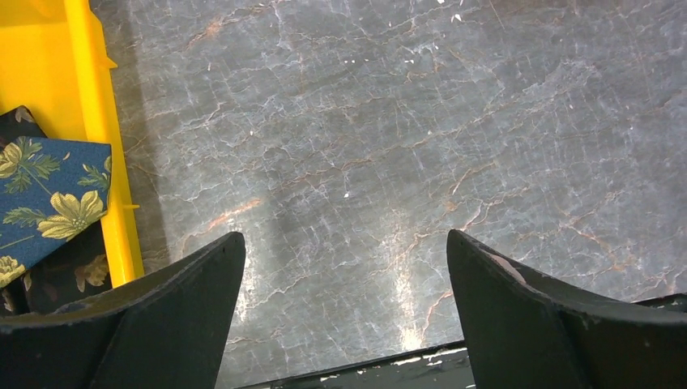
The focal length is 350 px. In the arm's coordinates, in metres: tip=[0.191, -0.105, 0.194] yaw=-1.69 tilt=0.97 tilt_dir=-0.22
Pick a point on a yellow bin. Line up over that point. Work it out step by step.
Yellow bin: pixel (56, 64)
Going straight down, the gripper lands at: (316, 231)
Gap right in the image ≈ -0.226 m
Gap up in the image ≈ 0.145 m
Image right, in the arm's axes = (cos(yaw), sin(yaw)) = (cos(-1.69), sin(-1.69)) = (-0.119, -0.993)
Image up, in the arm's axes = (-sin(yaw), cos(yaw)) = (0.993, -0.119)
Move = gap right × image right + gap up × image up = -0.226 × (-0.119, -0.993) + 0.145 × (0.993, -0.119) = (0.171, 0.207) m
New position = tip + move = (0.191, -0.105) + (0.171, 0.207) = (0.362, 0.102) m
Length of the move = √(0.171² + 0.207²) = 0.268 m
Lined up already (within 0.02 m)? 0.268 ≥ 0.02, so no
